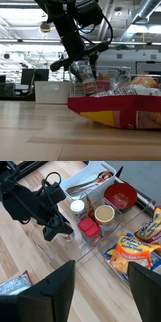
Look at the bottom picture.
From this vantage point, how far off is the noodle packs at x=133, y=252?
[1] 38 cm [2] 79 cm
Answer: 1
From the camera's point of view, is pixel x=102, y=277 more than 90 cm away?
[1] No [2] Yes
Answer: 1
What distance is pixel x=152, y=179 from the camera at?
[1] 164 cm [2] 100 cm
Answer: 1
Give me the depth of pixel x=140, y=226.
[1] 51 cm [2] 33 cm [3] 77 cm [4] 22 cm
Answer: 1
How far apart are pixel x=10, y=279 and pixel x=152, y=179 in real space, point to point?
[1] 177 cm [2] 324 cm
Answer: 1
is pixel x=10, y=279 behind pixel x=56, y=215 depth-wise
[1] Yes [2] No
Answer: 1
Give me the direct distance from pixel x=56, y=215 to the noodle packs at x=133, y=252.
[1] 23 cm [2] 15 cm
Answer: 1
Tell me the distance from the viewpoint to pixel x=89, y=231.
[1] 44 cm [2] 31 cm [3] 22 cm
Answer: 1
